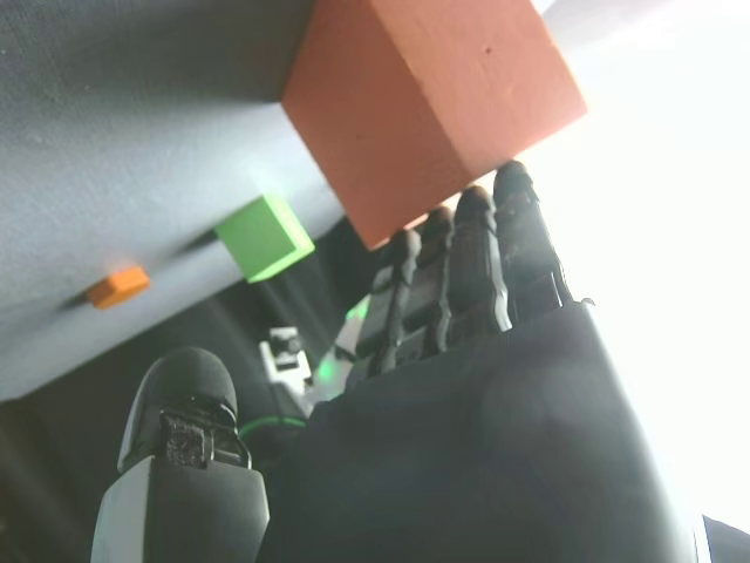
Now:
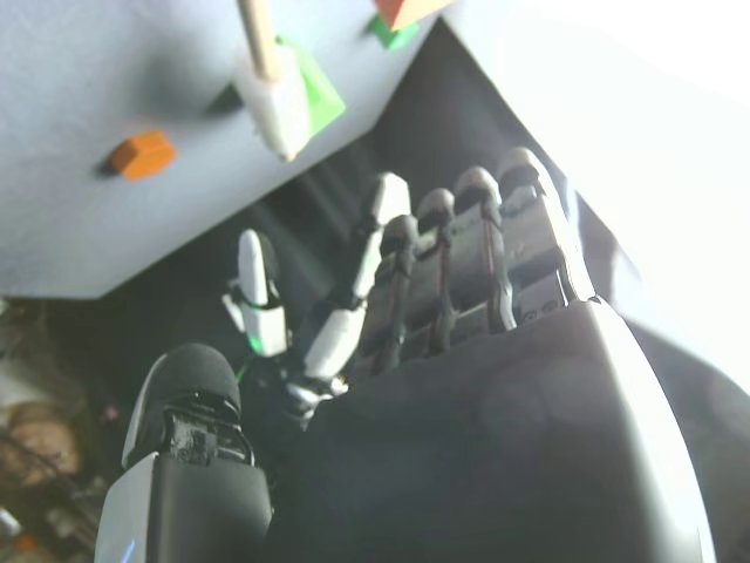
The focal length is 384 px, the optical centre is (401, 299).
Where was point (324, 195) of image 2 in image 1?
[275, 292]
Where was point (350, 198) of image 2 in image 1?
[302, 296]
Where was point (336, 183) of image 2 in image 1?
[289, 281]
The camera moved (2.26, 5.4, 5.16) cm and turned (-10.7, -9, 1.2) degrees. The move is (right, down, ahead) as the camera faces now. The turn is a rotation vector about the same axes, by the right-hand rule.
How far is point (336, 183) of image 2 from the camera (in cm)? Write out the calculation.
Same point in image 1: (289, 281)
Lens distortion: small
With the camera's turn undone = (289, 281) rotated by (10.7, 9, -1.2) degrees = (349, 211)
Disparity in y = 211 - 183 = 28 px
Pixels from centre = 211 - 299 = -88 px
Depth = (focal length · move down - pixels from centre · move ahead) / disparity = (384 · 5.4 - (-88) · 5.16) / 28 = (2073.6 - (-454.08)) / 28 = 2527.68 / 28 = 90.3 cm
